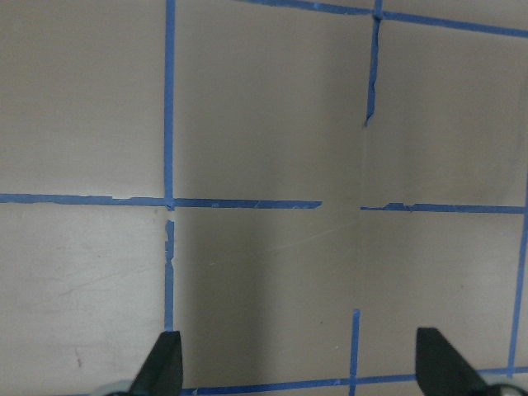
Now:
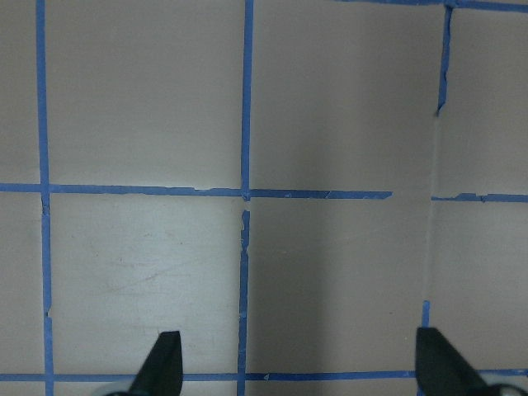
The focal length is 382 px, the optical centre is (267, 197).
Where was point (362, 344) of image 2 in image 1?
[292, 355]
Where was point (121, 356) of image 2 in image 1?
[33, 379]
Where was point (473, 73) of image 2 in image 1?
[401, 85]
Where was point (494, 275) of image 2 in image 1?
[421, 283]
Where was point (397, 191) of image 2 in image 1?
[326, 201]
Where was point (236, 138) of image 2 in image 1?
[159, 144]
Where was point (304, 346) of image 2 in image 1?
[232, 359]
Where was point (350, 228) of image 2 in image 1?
[279, 239]
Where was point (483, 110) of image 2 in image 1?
[410, 121]
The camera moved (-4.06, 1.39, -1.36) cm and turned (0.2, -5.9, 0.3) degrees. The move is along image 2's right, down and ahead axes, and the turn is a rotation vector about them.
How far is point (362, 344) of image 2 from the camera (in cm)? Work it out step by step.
In image 1: (292, 355)
Lens distortion: small
Without the rotation = (292, 355) rotated by (-0.2, 5.9, -0.3) degrees = (333, 358)
Disparity in x = 333 - 362 = -29 px
Pixels from centre = 333 - 267 = 66 px
Depth = (focal length * move right - pixels from centre * move ahead) / disparity = (382 * (-4.06) - 66 * (-1.36)) / (-29) = (-1550.92 - (-89.76)) / (-29) = -1461.16 / (-29) = 50.4 cm
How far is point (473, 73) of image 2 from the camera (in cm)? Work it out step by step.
In image 1: (401, 85)
Lens distortion: small
Without the rotation = (401, 85) rotated by (-0.2, 5.9, -0.3) degrees = (446, 81)
Disparity in x = 446 - 473 = -27 px
Pixels from centre = 446 - 267 = 179 px
Depth = (focal length * move right - pixels from centre * move ahead) / disparity = (382 * (-4.06) - 179 * (-1.36)) / (-27) = (-1550.92 - (-243.44)) / (-27) = -1307.48 / (-27) = 48.4 cm
